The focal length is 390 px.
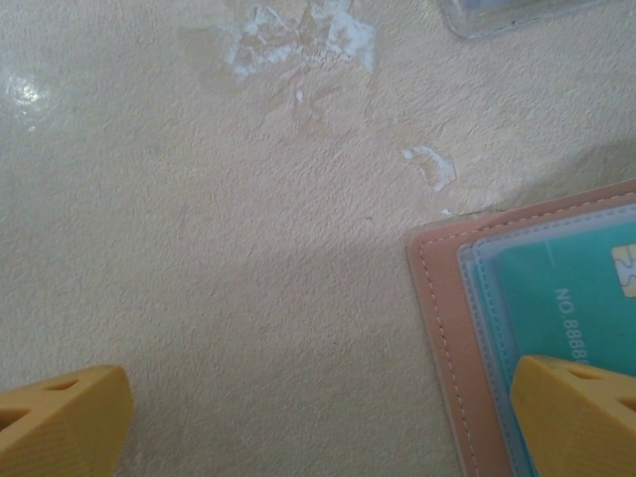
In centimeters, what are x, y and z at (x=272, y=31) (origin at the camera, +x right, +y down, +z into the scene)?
(-1.2, -5.8, 10.8)

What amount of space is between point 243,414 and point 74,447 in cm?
3.8

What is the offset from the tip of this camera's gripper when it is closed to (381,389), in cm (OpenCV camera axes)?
(1.7, 0.5, 0.6)

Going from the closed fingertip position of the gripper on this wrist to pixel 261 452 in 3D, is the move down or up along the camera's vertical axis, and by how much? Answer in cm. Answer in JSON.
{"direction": "down", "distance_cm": 2.1}

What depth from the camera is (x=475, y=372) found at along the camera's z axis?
3.91 inches

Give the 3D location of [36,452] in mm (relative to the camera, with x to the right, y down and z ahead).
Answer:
(-47, 37, 65)

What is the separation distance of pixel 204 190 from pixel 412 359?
0.071m

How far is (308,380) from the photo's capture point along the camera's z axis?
0.100 m

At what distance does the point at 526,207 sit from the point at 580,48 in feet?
0.158

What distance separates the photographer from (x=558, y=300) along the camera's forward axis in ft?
0.302

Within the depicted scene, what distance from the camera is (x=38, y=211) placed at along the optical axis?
10.4 centimetres

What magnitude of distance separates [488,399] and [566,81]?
89mm

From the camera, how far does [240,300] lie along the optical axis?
0.102 m

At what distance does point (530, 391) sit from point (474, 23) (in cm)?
9.7

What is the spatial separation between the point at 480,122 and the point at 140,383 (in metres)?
0.114

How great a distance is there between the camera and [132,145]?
10.6cm

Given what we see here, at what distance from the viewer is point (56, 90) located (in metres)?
0.107

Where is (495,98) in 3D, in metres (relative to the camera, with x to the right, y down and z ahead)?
(0.050, -0.038, 0.106)

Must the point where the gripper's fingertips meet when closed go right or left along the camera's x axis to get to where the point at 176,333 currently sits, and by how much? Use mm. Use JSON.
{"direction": "left", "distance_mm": 37}

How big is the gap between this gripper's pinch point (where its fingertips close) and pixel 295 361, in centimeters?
0.9

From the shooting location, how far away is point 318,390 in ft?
0.328

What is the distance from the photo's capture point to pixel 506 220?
0.103m
